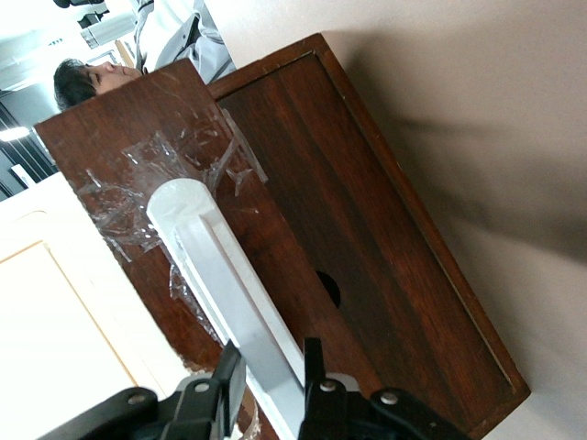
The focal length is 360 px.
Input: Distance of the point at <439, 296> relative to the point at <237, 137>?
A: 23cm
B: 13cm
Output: A
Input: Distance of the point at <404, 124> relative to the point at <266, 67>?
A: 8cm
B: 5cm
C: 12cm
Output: C
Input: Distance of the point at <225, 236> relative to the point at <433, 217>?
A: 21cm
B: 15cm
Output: A
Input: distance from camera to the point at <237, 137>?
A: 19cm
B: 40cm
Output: A
